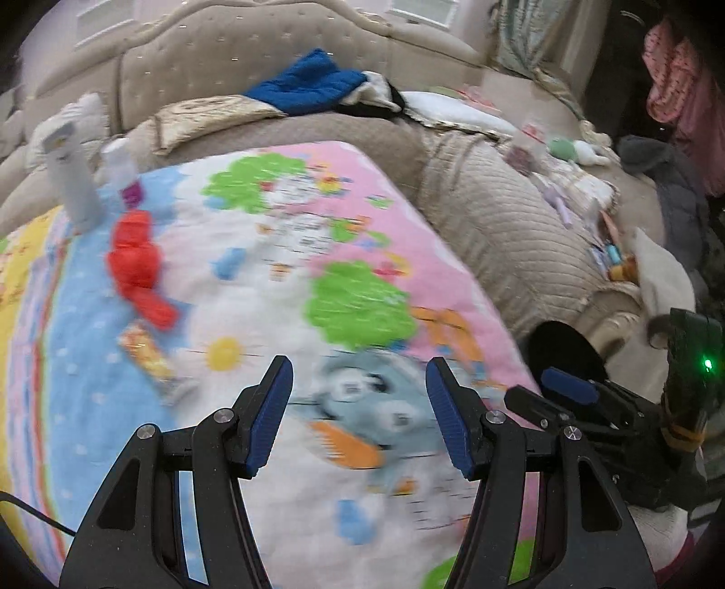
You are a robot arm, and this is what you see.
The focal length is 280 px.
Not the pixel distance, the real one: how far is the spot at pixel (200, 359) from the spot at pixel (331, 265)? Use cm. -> 14.9
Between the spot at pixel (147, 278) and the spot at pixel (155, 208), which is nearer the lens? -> spot at pixel (147, 278)
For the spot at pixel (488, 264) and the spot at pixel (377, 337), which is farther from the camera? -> spot at pixel (488, 264)
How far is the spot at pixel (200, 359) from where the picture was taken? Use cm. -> 19.2
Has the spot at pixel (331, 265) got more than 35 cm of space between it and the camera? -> No.
